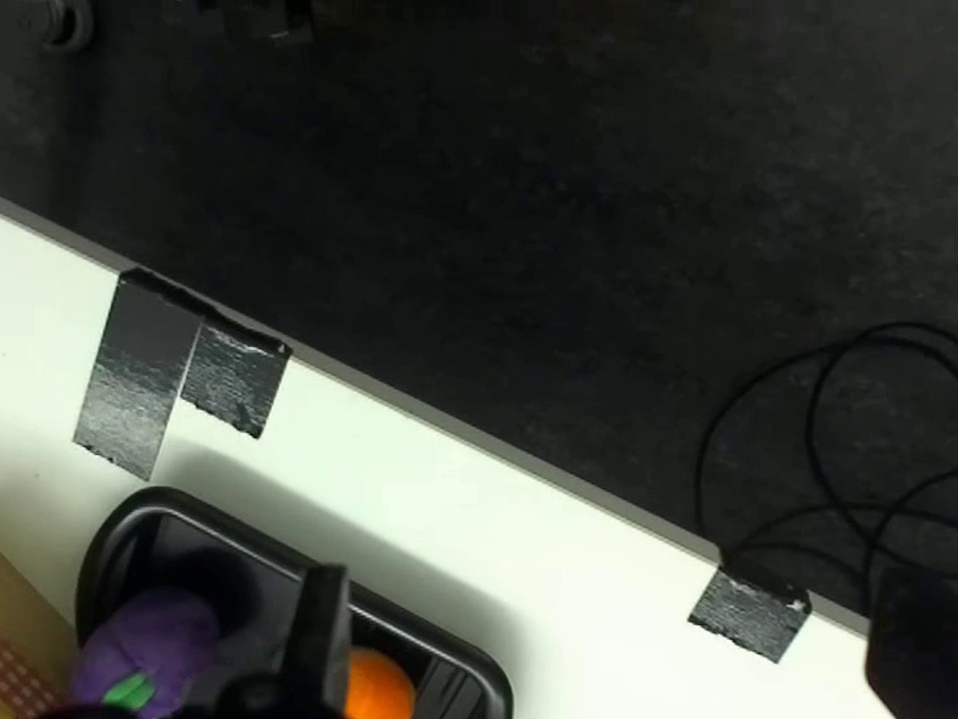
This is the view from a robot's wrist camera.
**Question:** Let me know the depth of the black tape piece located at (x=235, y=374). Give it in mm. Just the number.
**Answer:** 508

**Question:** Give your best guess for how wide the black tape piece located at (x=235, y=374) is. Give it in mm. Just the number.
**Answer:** 48

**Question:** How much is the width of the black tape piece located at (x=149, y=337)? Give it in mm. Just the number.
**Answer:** 50

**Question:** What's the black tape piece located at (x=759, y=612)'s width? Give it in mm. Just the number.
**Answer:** 50

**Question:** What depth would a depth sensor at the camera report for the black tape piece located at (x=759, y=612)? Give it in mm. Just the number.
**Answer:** 480

